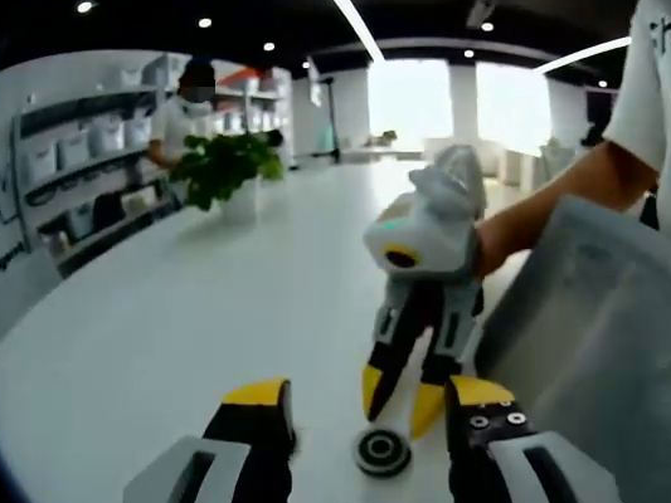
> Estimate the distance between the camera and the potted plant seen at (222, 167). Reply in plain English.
Looks like 68.5 centimetres.
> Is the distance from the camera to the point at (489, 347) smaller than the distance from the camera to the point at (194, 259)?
yes
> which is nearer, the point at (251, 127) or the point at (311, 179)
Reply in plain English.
the point at (311, 179)
